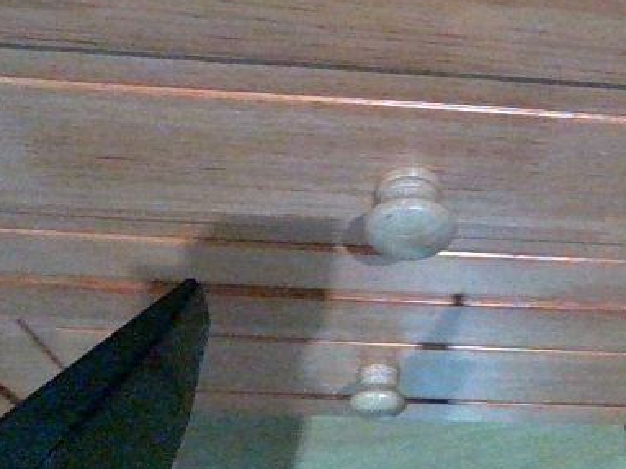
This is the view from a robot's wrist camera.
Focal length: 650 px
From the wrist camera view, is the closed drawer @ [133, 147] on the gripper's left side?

yes

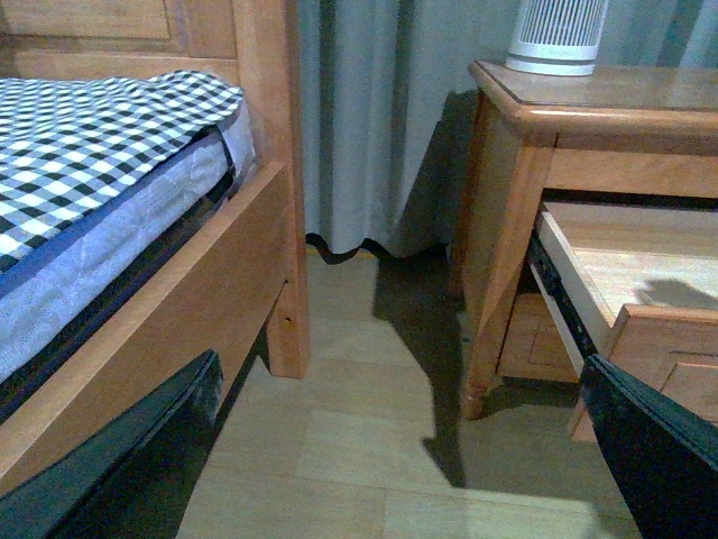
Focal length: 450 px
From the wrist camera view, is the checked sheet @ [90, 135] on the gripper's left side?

yes

